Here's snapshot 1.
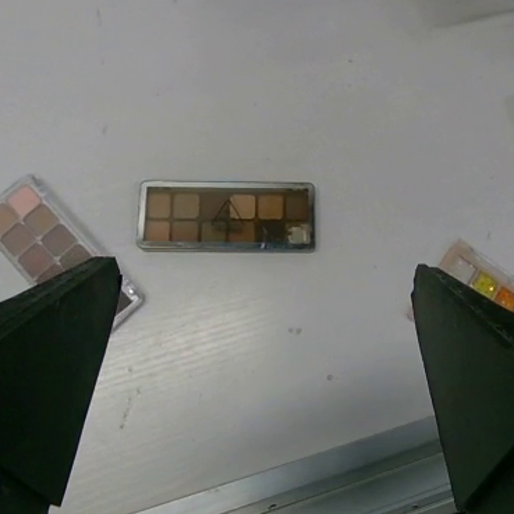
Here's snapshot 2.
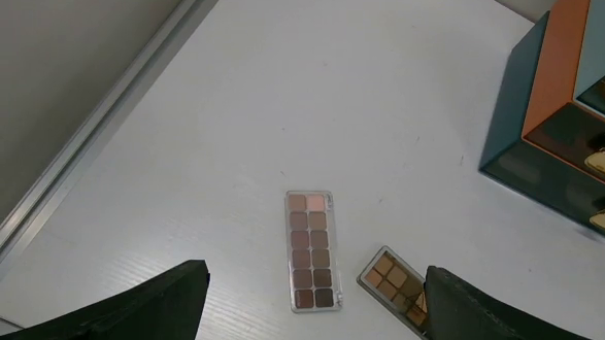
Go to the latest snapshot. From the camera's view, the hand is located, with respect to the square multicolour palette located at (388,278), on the left.
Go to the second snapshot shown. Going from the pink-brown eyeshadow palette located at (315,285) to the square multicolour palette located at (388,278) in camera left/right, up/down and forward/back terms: 7.8 cm right, 0.5 cm up and 2.1 cm forward.
